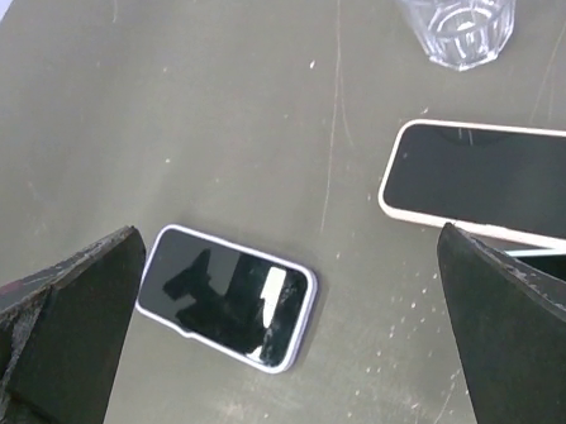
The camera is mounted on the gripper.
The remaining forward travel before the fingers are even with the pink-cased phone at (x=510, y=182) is 11 cm.
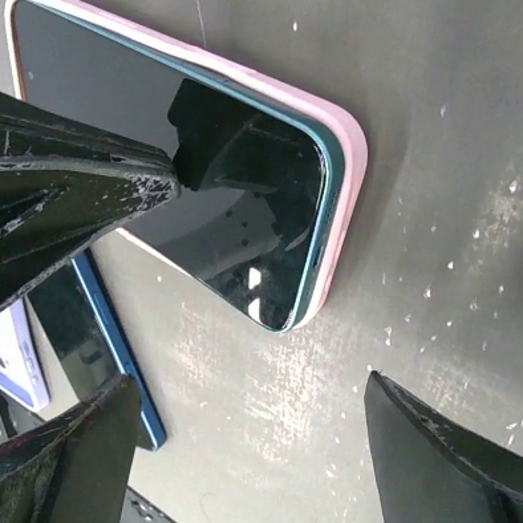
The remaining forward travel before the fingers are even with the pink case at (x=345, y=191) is 4 cm.
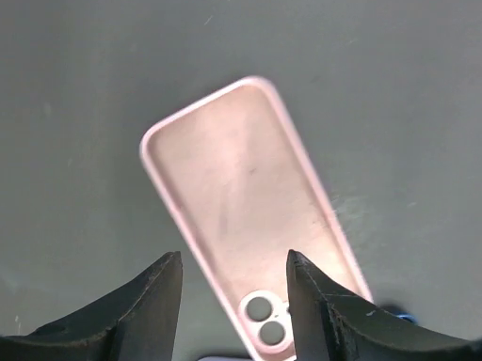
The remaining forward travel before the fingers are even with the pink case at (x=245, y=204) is 5 cm.
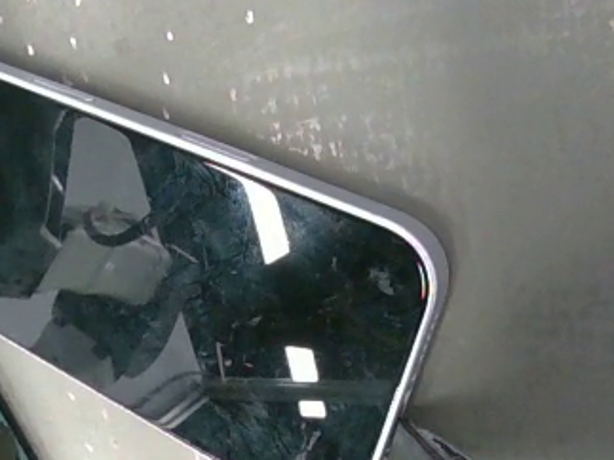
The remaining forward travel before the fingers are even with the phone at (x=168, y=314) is 3 cm.
